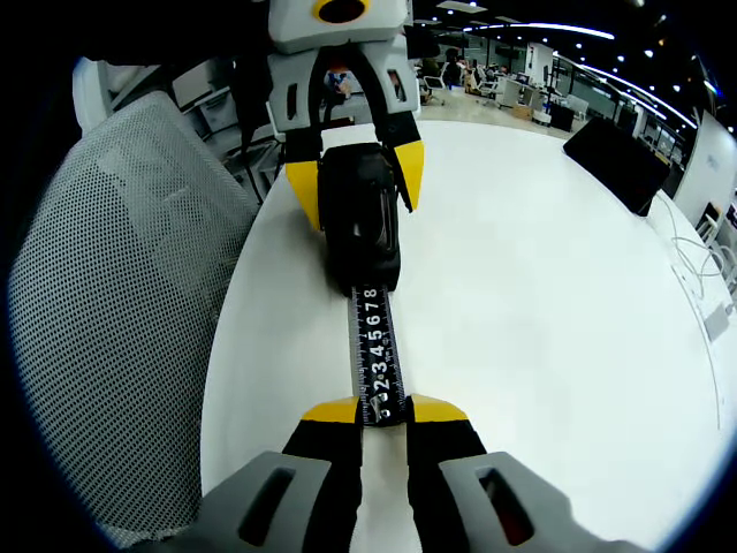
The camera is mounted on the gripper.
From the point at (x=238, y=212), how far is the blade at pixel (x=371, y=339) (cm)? 20.8 centimeters
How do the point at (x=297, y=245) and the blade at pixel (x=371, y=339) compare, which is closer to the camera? the blade at pixel (x=371, y=339)
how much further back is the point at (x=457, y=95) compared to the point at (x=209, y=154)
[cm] 359.3 centimeters
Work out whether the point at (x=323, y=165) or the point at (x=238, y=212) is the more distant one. the point at (x=238, y=212)
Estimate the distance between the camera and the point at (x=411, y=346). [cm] 14.6 centimeters
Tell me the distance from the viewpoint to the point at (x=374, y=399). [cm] 11.6 centimeters
